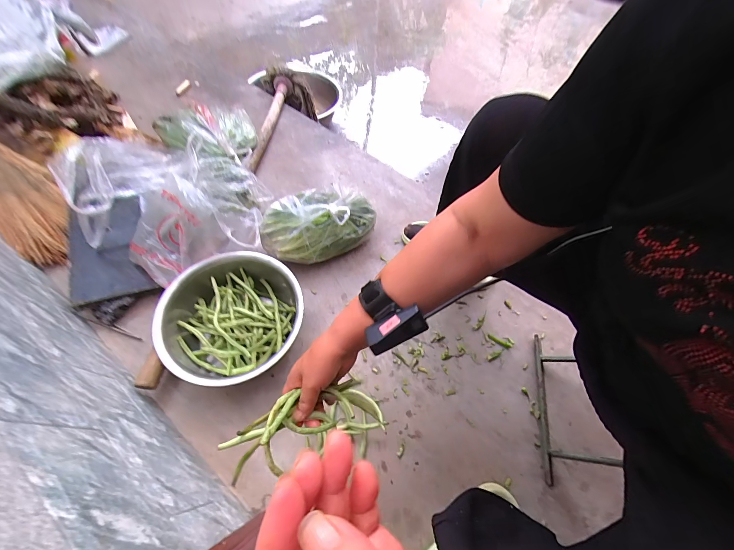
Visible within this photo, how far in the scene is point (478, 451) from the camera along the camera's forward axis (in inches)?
22.81

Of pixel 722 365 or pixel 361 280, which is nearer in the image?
pixel 722 365

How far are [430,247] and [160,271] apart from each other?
0.563 m

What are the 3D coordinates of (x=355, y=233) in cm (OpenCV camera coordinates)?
(-2.7, -9.7, 72.4)

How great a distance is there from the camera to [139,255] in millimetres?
636

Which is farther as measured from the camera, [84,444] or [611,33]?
[84,444]

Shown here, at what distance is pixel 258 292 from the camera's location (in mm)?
708

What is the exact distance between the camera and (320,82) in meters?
1.737

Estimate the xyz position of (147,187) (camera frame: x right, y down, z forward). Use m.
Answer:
(-0.463, -0.185, 0.652)

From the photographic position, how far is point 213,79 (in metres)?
1.072

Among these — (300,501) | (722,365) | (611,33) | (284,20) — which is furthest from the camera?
(284,20)

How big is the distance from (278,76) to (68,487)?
1.166 metres

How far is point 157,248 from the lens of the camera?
64.2 cm

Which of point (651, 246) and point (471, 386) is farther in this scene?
point (471, 386)

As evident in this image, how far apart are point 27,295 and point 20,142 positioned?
1.675ft

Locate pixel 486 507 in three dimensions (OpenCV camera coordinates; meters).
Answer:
(0.169, 0.326, 0.433)

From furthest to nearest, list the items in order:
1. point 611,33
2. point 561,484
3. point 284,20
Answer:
point 284,20 > point 561,484 > point 611,33

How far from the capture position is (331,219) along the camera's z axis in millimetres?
702

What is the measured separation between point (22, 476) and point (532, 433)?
711 mm

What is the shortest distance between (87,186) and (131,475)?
0.529m

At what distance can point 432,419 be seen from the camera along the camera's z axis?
60.6 cm

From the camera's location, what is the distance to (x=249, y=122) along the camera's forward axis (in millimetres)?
918

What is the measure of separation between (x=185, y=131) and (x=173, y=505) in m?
0.827
